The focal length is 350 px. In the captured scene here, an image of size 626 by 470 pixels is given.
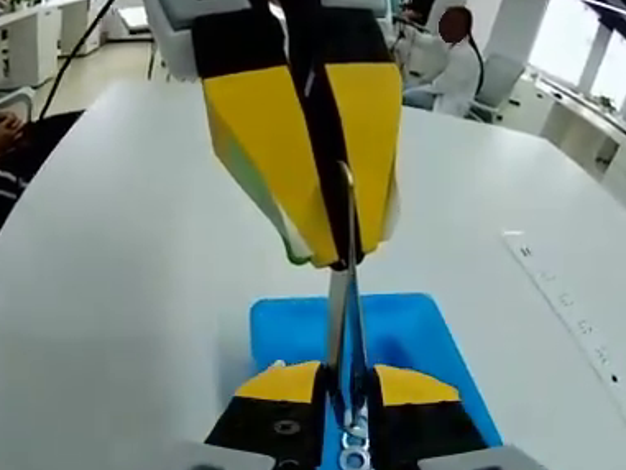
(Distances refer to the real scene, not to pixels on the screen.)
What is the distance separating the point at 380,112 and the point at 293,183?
29 mm

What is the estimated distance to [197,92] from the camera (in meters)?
0.57

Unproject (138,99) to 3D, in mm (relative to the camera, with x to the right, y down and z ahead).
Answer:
(-306, -225, 514)

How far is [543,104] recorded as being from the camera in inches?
94.60

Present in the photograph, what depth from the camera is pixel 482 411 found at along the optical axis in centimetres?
16.3

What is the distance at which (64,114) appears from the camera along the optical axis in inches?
30.94

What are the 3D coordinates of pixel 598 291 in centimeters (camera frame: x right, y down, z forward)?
(37.4, 8.5, 34.3)

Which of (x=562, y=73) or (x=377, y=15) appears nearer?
(x=377, y=15)

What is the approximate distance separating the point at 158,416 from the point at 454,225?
36.5cm

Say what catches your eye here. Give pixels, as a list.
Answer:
- tweezers (347, 301)

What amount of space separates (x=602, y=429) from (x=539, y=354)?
105 millimetres

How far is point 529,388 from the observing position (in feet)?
0.75

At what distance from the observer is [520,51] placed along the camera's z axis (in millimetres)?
3179

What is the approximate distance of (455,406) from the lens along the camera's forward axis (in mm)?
77

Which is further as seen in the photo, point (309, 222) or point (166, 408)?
point (166, 408)

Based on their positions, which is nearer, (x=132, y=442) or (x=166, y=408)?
(x=132, y=442)

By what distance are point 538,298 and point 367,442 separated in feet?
0.85

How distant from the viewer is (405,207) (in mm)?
406
